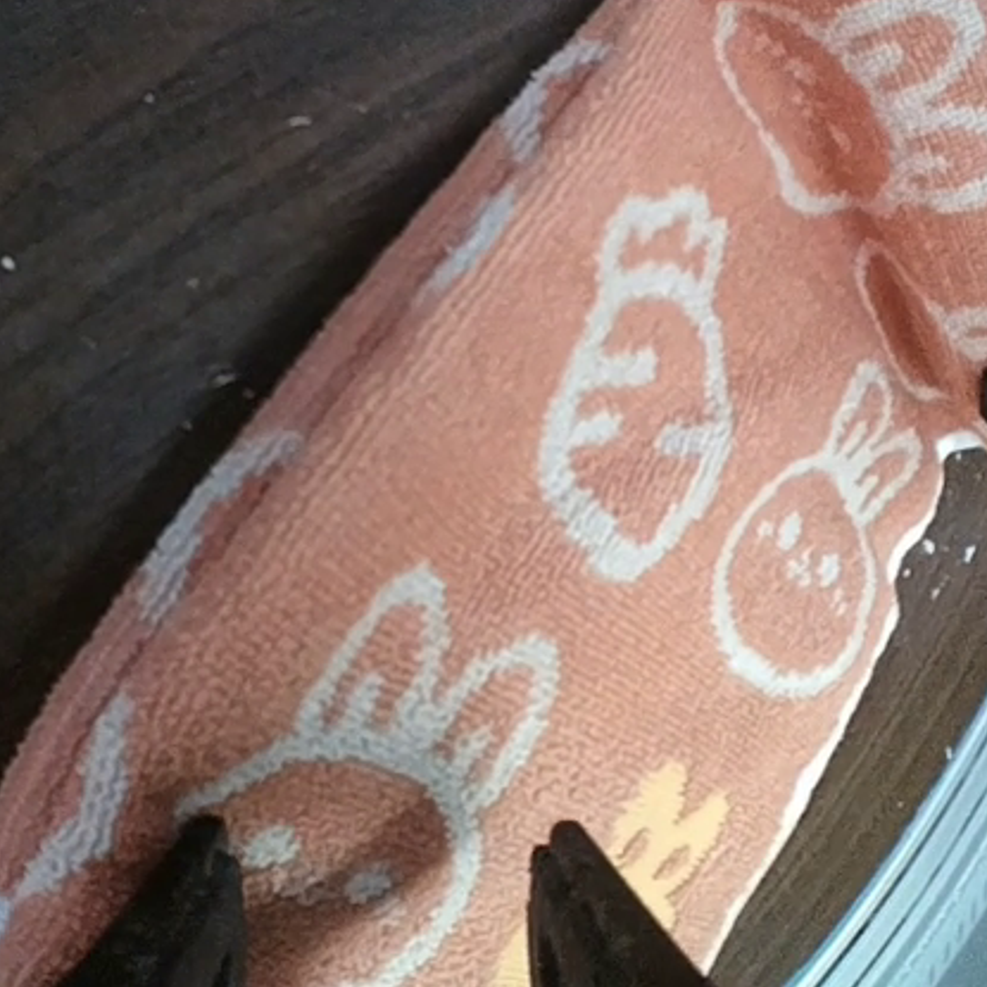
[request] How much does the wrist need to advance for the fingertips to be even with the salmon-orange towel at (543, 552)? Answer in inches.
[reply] 1.1 in.
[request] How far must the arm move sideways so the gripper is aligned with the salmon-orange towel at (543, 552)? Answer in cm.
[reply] 2.1 cm right.
